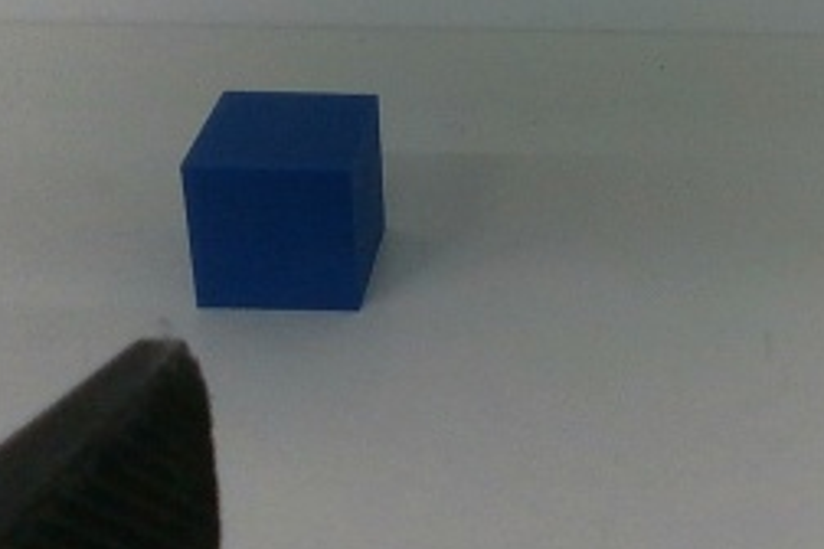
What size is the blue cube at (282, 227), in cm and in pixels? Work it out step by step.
Physical size ~ 6.9 cm
Edges: (282, 93), (282, 308)
Size in the image = 308 - 93 = 215 px
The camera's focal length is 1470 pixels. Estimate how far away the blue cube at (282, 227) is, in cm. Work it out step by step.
Depth = focal length * physical size / size in the image = 1470 * 6.9 / 215 = 47.2 cm
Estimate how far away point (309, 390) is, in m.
0.422
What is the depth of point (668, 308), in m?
0.464
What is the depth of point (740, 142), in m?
0.569
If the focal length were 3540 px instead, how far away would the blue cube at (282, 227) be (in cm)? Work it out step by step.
Depth = focal length * physical size / size in the image = 3540 * 6.9 / 215 = 113.6 cm
